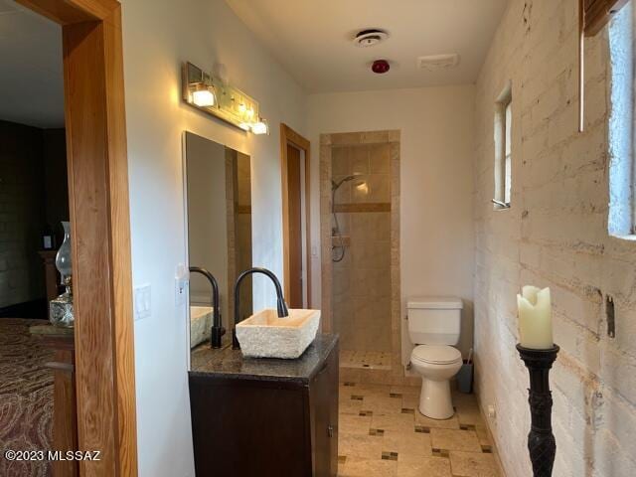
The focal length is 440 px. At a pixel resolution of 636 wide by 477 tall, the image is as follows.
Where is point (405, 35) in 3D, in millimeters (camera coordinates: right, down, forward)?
(537, -1241, 2674)

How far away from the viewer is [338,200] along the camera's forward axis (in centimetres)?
467

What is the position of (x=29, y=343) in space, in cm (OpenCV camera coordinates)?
(-198, 72, 300)

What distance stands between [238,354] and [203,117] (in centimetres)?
111

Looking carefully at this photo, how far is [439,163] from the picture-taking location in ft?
12.5

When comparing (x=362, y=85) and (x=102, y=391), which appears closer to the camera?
(x=102, y=391)

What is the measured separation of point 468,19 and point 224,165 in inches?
63.4

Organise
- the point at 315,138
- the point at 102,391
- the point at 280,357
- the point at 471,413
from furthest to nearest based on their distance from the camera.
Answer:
1. the point at 315,138
2. the point at 471,413
3. the point at 280,357
4. the point at 102,391

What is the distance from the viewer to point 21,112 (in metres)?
3.94

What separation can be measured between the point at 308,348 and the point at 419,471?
1100 mm

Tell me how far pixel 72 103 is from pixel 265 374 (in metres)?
1.21

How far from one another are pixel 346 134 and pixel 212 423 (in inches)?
110

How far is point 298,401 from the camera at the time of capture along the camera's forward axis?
5.81 ft

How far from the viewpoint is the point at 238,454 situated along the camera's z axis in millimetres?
1839

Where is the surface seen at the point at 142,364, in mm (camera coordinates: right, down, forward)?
(-613, 440, 1531)

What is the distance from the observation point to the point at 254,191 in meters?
2.65

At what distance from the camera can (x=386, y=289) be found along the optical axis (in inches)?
183

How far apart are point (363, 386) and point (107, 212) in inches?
120

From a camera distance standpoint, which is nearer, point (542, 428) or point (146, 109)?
point (542, 428)

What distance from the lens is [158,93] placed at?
1.64m

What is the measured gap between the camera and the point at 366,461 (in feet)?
8.66

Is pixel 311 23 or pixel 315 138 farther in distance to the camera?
pixel 315 138

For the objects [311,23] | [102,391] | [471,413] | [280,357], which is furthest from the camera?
[471,413]
